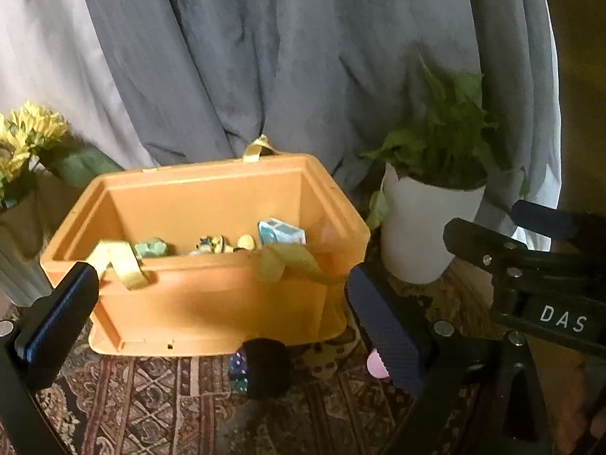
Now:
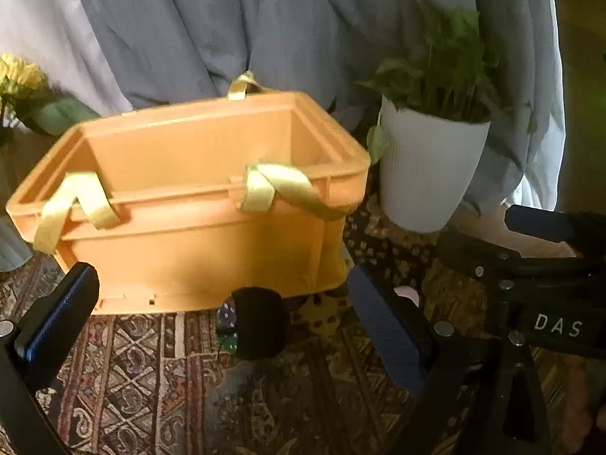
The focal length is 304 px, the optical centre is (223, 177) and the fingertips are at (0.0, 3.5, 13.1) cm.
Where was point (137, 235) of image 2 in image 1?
[160, 291]
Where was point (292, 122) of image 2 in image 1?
[301, 184]
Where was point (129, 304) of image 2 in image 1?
[149, 348]
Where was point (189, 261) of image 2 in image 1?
[205, 313]
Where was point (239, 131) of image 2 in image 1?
[252, 190]
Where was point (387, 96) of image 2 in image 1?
[391, 163]
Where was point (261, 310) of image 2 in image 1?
[268, 358]
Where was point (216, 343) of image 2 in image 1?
[227, 384]
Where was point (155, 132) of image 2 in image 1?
[173, 189]
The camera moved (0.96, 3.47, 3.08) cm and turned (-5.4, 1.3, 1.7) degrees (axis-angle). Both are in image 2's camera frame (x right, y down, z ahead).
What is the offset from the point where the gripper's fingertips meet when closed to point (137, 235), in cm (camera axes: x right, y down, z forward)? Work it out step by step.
Same point in image 1: (160, 291)
Lens distortion: too large to triangulate
Depth ≈ 23.0 cm
Right of the camera ≈ -6.8 cm
Down from the camera ≈ 4.5 cm
From the fingertips = (right, down, depth) - fingertips = (-6.8, 4.5, 23.0) - (0.0, 3.5, 13.1) = (-6.8, 1.0, 9.9) cm
Is that point where the fingertips would close? no
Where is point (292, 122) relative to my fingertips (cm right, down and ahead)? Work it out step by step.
Same point in image 1: (301, 184)
Lens distortion: small
With the camera's turn undone = (301, 184) rotated by (5.4, -1.3, -1.7) degrees = (294, 153)
Parallax in y = 153 - 122 = 31 px
Pixels from centre = 153 - 177 = -24 px
Depth = (focal length * move down - pixels from centre * move ahead) / parallax = (304 * 3.47 - (-24) * 3.08) / 31 = (1054.88 - (-73.92)) / 31 = 1128.8 / 31 = 36.4 cm
Right of the camera ≈ 8.5 cm
Down from the camera ≈ -6.9 cm
From the fingertips = (right, down, depth) - fingertips = (8.5, -6.9, 36.4) - (0.0, 3.5, 13.1) = (8.5, -10.4, 23.3) cm
Is that point where the fingertips would close? no
